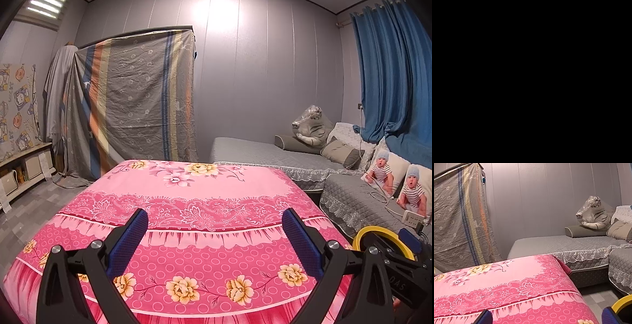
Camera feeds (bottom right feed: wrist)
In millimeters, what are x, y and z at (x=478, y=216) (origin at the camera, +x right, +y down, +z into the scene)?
(-620, -331, 1467)

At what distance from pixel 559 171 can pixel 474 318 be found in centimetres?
221.3

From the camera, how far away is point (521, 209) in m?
2.015

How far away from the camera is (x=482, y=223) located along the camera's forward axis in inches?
58.75

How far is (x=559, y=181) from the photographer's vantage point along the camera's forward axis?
197.3 cm

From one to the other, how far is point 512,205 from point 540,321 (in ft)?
6.323

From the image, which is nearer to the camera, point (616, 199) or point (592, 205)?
point (592, 205)

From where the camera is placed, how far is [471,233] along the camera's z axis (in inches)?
58.11

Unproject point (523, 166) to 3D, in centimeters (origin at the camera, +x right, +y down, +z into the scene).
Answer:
(-17.0, -122.0, 188.7)

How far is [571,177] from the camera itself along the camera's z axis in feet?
6.464

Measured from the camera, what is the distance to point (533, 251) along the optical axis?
4.243 ft

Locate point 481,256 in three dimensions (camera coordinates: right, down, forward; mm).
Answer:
(-608, 126, 1530)

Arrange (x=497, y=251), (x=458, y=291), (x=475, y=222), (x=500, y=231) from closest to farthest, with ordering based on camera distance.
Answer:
(x=458, y=291)
(x=475, y=222)
(x=497, y=251)
(x=500, y=231)

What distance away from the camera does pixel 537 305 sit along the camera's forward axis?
296mm

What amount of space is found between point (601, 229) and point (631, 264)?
1.117 m

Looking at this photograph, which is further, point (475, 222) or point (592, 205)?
point (592, 205)

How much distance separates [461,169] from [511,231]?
3.920ft

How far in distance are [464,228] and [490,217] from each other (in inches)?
23.34

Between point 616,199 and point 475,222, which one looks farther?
point 616,199

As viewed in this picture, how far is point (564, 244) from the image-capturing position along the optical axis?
1472mm

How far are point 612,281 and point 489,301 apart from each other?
3.670 feet

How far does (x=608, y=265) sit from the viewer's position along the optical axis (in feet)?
3.671

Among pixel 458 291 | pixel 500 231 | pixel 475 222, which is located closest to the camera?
pixel 458 291
